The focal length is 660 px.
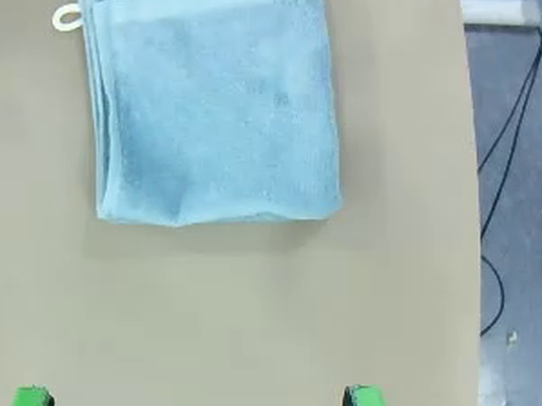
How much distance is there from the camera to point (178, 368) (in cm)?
44.6

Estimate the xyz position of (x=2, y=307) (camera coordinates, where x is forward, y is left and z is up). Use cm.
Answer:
(44.7, 19.5, -7.5)

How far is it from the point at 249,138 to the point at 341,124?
0.232 feet

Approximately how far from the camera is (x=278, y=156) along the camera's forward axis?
0.43m

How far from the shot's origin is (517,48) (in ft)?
4.55

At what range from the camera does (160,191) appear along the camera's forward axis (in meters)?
0.43

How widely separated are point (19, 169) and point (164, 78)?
12.7cm

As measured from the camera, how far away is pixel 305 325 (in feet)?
1.48

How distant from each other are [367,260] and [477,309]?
0.292 feet

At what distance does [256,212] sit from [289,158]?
0.137 feet

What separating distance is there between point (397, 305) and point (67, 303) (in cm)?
23.4

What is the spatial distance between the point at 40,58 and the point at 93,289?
0.18 metres

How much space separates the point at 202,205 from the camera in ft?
1.41

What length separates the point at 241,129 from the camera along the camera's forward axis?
437 millimetres

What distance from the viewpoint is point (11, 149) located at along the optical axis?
1.499 feet

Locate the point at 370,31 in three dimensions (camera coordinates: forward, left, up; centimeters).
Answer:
(46.8, -7.5, 12.5)

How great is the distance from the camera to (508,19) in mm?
1355

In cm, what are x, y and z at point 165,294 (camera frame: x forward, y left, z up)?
(45.0, 7.3, -6.4)
